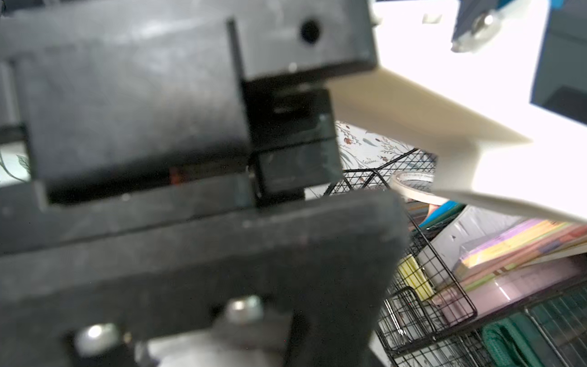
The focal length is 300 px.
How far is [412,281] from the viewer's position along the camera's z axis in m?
0.392

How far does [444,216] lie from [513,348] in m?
0.129

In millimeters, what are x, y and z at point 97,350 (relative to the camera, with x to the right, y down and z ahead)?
(-28, 22, 40)

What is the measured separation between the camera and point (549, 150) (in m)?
0.078

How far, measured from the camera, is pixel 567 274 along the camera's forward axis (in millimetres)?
324

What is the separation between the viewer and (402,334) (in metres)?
0.359

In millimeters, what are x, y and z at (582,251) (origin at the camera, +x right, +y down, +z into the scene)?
(255, 57, 315)

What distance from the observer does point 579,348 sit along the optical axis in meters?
0.260

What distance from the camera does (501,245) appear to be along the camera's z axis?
0.302m

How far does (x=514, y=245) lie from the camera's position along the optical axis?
0.298m

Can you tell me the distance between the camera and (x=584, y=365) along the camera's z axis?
0.244 metres

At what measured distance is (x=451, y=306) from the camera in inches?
13.94

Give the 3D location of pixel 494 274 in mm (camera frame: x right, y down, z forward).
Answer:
(186, 80, 319)
